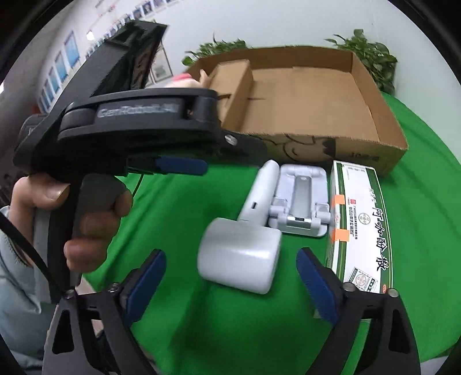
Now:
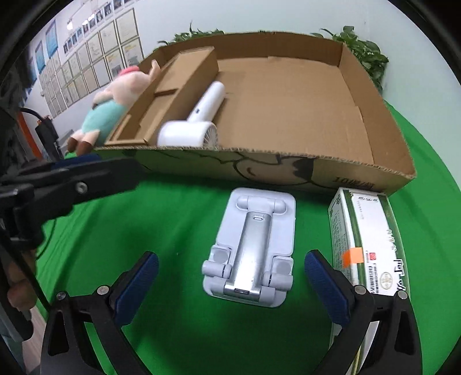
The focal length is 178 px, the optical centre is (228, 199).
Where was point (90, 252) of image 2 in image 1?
[158, 219]
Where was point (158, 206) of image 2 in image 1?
[224, 179]
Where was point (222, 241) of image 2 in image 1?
[279, 195]
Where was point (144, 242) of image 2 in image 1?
[214, 205]
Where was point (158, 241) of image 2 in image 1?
[227, 202]
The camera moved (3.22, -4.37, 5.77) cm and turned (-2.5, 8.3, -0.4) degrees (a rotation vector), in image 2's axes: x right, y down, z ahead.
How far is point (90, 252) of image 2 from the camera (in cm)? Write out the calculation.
Same point in image 1: (158, 219)
Lens distortion: too large to triangulate
Estimated depth ≈ 14.9 cm
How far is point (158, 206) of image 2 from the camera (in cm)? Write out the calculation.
Same point in image 1: (224, 179)
Lens distortion: too large to triangulate
Estimated depth ≈ 16.9 cm
